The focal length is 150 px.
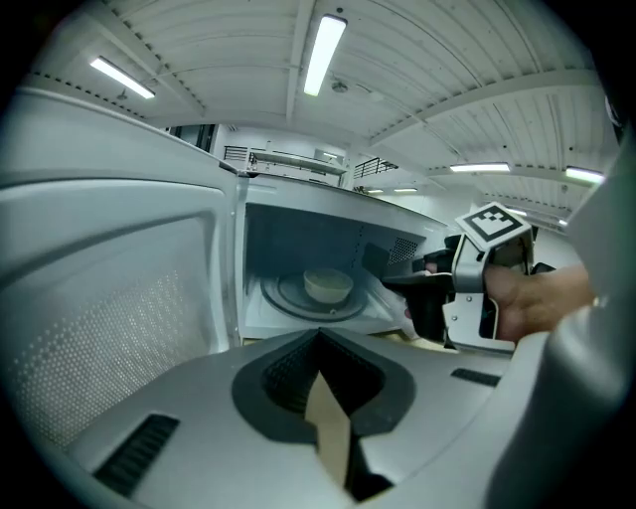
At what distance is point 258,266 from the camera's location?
0.380 m

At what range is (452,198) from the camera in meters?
3.545

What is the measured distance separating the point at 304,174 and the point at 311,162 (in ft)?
3.643

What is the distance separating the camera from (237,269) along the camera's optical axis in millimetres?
172

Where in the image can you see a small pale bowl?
(327, 284)

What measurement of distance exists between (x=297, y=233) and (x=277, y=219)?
6.8 centimetres

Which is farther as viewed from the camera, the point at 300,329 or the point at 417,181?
the point at 417,181

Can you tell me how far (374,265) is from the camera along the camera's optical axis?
36.8cm

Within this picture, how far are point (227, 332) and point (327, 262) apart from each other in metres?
0.354

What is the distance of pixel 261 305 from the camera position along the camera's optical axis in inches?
10.00

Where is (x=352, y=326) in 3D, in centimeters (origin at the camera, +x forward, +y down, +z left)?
(25.4, 12.9, -6.3)

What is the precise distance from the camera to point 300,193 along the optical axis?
0.525 feet

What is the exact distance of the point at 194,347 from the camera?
0.100 metres

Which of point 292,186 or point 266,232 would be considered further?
point 266,232

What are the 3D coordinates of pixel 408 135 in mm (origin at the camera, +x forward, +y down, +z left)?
(2247, -2388, -1820)

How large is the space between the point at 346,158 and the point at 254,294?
3602 mm

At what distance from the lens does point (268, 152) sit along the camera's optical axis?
7.592ft

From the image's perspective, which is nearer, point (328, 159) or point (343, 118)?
point (343, 118)
